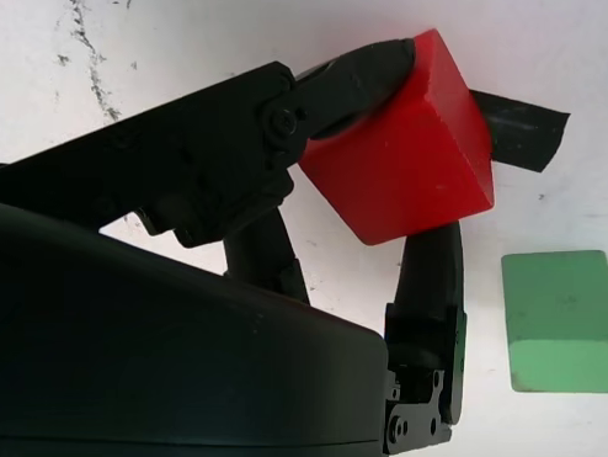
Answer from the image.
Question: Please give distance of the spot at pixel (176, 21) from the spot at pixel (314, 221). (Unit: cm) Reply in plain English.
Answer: Roughly 10.3 centimeters in a straight line.

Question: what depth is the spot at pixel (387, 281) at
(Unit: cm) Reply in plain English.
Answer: It's 25.0 centimeters away.

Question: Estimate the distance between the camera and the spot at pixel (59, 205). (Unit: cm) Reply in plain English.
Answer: 7.2 centimeters.

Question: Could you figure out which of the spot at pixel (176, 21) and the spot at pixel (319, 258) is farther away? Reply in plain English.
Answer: Looks like the spot at pixel (319, 258).

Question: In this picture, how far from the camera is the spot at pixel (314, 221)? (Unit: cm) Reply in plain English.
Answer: Close to 23.0 centimeters.

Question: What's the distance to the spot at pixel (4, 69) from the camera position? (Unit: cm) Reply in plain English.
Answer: Around 20.8 centimeters.

